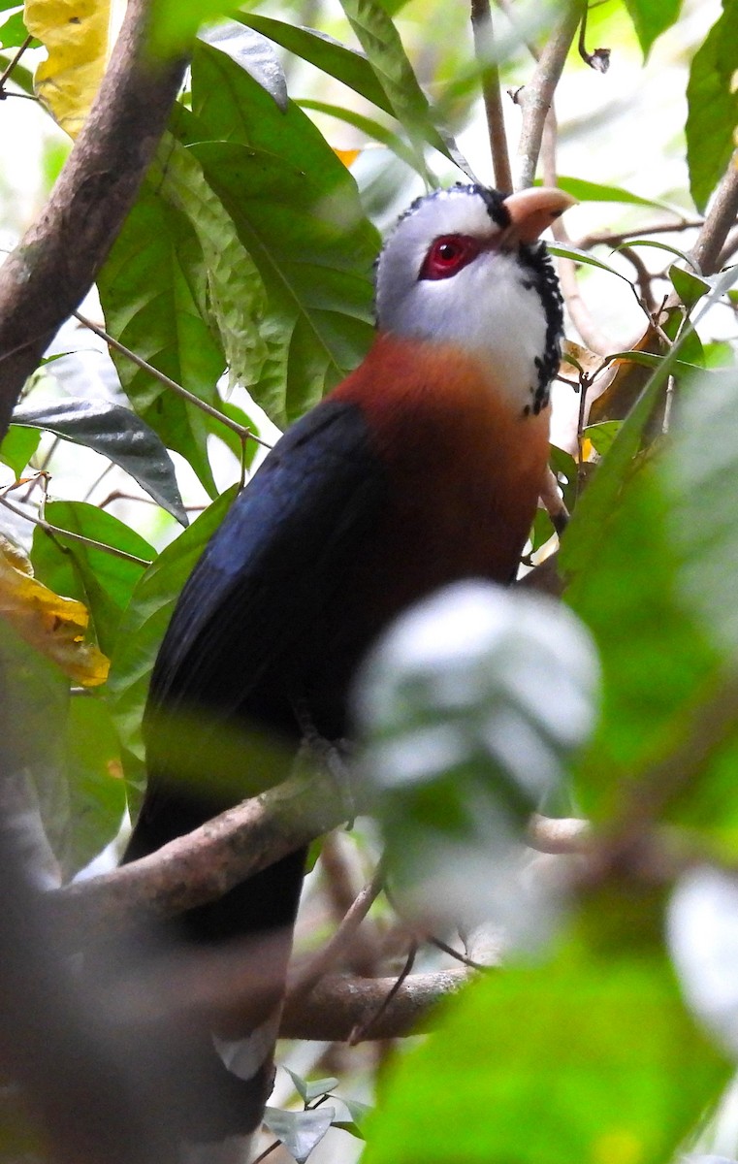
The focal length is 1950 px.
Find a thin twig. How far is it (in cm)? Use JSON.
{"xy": [170, 383], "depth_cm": 65.7}
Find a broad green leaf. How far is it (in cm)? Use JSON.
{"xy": [290, 227], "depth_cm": 66.7}
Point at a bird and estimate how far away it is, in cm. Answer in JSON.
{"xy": [355, 547], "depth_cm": 67.1}
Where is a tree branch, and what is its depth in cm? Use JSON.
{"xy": [366, 1006], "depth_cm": 68.6}
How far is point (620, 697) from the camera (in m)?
0.34
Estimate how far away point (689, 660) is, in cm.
34.0
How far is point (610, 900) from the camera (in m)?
0.33
